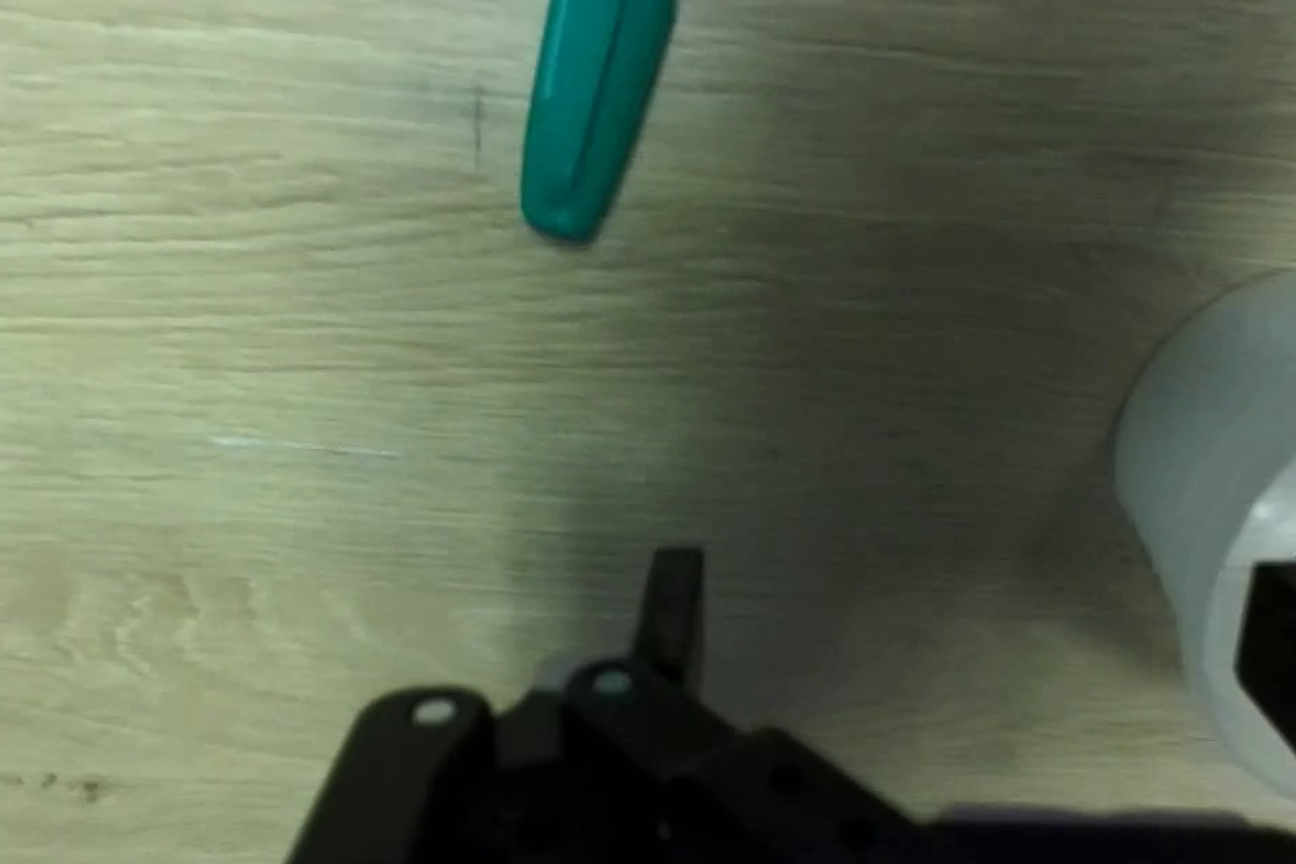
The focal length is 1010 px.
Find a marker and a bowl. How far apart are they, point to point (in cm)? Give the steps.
Marker: at (592, 117), depth ≈ 19.9 cm
Bowl: at (1218, 441), depth ≈ 19.8 cm
Offset across the image ≈ 13.8 cm
Depth offset = 19.9 - 19.8 = 0.1 cm
Straight-line distance = sqrt(offset across the image^2 + depth offset^2) = sqrt(13.8^2 + 0.1^2) = 13.8 cm
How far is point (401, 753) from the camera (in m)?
0.101
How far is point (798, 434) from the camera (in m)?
0.246
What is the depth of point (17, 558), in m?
0.243
